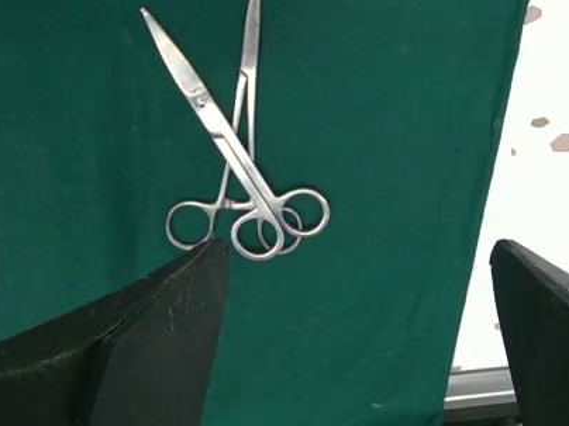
Input: Am I to the right of the scissors at (266, 207), meaning I should slide left? True or false?
Output: true
Input: In gripper-forward terms, how far away is the scissors at (266, 207) from the tips?
Output: 9.5 centimeters
